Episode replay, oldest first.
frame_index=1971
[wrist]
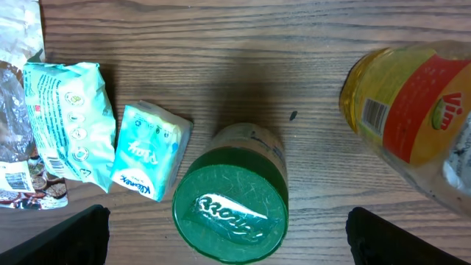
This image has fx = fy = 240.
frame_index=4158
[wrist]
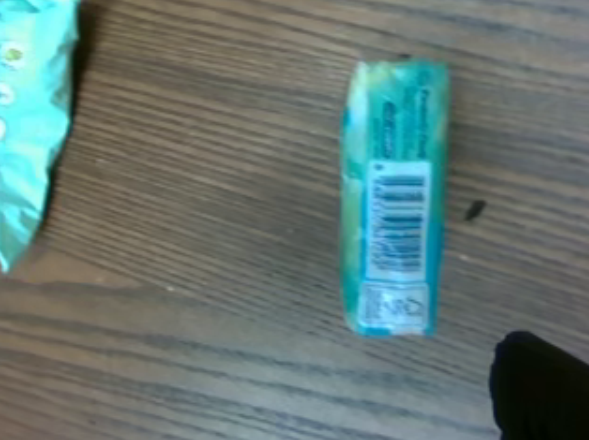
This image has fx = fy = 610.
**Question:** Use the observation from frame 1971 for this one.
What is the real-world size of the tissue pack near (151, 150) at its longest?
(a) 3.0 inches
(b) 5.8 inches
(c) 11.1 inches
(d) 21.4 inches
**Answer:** (a) 3.0 inches

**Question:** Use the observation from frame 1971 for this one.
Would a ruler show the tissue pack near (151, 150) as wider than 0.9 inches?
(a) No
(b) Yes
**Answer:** (b) Yes

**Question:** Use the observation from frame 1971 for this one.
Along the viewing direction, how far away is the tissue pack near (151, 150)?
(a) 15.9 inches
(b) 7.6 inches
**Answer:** (b) 7.6 inches

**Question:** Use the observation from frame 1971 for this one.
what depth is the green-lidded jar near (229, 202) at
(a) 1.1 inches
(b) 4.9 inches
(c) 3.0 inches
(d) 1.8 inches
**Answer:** (b) 4.9 inches

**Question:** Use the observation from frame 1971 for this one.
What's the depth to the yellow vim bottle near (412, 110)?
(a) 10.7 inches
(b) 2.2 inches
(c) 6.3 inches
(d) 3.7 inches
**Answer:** (d) 3.7 inches

